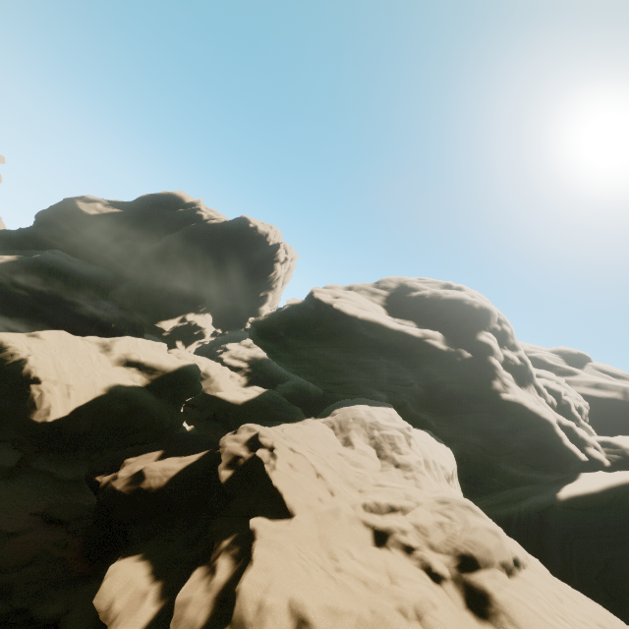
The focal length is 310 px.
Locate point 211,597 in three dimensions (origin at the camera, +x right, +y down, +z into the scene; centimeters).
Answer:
(-227, 624, 694)

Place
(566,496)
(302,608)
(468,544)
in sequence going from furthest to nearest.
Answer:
1. (566,496)
2. (468,544)
3. (302,608)

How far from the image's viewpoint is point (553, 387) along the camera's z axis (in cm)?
3803

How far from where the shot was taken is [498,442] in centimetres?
2980

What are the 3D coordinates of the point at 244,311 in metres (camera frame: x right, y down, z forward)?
(-14.76, -0.72, 66.06)

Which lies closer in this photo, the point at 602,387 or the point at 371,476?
the point at 371,476

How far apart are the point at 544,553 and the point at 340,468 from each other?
2208 cm

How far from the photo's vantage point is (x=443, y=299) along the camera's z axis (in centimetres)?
3150

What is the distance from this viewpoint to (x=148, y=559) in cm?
871

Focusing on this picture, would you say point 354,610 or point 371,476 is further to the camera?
point 371,476

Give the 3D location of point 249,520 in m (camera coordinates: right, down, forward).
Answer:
(-1.94, 6.10, 9.31)

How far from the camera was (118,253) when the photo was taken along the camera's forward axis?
52.8 meters

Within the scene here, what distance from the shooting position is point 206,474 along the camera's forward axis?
11.5 metres

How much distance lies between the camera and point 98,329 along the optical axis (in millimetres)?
40438

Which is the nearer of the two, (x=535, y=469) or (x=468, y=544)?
(x=468, y=544)

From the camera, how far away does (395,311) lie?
1206 inches

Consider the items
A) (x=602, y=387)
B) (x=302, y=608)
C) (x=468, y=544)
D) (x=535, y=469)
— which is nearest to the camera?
(x=302, y=608)

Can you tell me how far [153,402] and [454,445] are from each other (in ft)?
96.1

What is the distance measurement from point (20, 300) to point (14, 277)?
4.33 meters

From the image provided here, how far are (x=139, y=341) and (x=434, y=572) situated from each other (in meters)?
28.9

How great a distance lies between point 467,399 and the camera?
28.1 meters

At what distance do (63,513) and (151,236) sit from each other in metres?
54.7

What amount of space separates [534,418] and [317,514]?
27.2 m
